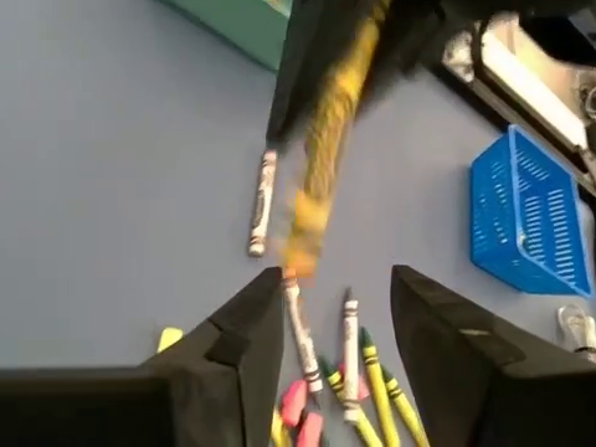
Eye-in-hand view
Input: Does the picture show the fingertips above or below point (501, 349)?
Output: Above
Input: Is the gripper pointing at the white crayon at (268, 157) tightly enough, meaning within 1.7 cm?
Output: No
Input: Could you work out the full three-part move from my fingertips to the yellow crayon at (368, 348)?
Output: 3.9 cm right / 12.2 cm down / 13.5 cm forward
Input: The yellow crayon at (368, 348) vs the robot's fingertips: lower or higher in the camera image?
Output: Lower
